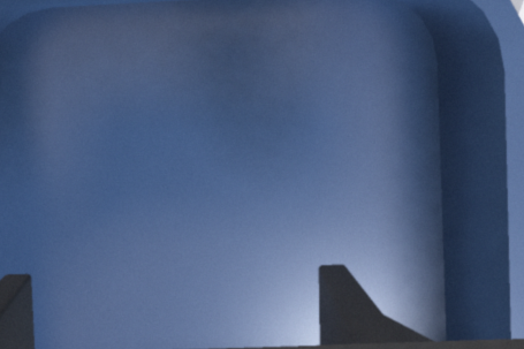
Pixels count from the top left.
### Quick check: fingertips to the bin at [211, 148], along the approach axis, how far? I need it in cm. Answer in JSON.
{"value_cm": 5.1}

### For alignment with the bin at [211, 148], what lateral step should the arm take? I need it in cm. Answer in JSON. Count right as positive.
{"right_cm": 0.7}

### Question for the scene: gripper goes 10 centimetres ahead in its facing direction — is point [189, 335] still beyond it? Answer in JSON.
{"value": false}

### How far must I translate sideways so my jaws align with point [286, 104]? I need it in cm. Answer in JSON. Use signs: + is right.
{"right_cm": 2.9}

